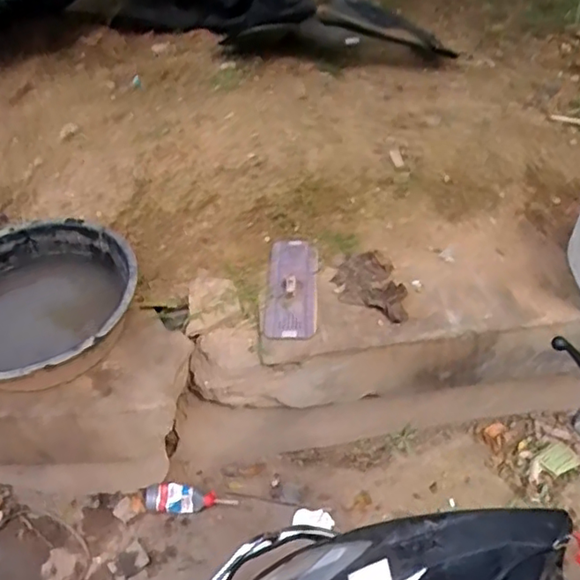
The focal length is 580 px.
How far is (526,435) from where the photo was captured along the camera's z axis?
1626mm

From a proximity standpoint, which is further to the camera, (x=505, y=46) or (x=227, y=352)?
(x=505, y=46)

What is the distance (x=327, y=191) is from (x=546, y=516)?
3.641 ft

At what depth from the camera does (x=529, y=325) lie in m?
1.308

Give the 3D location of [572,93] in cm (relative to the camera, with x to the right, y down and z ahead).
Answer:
(85.6, -59.4, 175.5)

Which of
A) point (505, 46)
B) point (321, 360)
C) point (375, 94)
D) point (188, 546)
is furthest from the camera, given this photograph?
point (505, 46)

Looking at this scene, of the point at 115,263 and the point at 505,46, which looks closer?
the point at 115,263

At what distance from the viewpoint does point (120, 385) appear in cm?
123.0

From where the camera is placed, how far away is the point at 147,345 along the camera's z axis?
132.9cm

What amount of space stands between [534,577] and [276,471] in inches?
42.70

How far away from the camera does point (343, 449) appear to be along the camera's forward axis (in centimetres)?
161.8

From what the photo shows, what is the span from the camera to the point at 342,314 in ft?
4.399

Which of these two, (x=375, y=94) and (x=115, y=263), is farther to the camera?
(x=375, y=94)

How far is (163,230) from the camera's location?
154.7 centimetres

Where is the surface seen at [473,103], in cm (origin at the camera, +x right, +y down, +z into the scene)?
(52.4, -53.1, 165.0)

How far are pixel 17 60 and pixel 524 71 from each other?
1577 millimetres

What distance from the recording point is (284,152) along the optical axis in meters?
1.544

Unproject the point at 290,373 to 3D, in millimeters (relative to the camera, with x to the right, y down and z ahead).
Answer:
(1, 191, 1328)

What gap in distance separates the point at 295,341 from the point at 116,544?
70.4 centimetres

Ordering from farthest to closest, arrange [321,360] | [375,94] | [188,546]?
[375,94] → [188,546] → [321,360]

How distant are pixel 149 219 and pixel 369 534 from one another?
109.9 cm

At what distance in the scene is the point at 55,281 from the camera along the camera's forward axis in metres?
1.450

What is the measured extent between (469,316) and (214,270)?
634 mm
